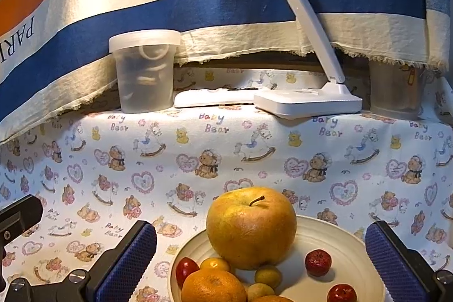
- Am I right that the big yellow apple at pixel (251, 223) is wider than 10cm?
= no
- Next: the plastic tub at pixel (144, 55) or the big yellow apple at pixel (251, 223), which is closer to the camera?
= big yellow apple
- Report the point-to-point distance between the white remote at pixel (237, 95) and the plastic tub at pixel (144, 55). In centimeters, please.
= 13.8
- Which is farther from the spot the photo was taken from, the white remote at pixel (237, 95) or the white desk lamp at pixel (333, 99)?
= white remote
